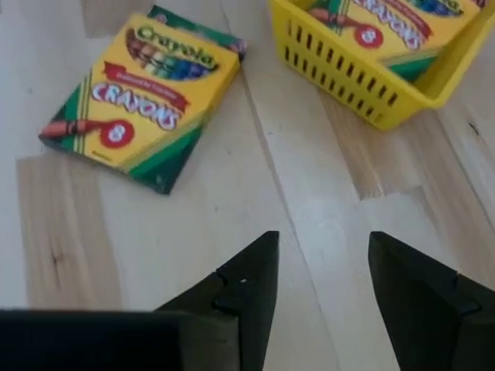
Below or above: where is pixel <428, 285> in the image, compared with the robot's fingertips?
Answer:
Pixel <428, 285> appears below the robot's fingertips in the image.
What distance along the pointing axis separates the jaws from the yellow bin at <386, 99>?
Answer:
0.095 meters in the pointing direction.
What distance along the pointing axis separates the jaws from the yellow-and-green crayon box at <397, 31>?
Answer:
0.122 meters in the pointing direction.
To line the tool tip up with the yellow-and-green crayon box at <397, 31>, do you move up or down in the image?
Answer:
Nudge it up.
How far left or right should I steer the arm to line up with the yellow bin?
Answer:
About 0.041 meters to the right, I think.
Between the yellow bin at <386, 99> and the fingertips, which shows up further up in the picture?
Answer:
The yellow bin at <386, 99> is further up in the picture.
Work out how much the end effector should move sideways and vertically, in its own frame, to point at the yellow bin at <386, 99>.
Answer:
The gripper should go 0.041 meters to the right and 0.036 meters up.
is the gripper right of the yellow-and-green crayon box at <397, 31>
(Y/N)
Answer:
N
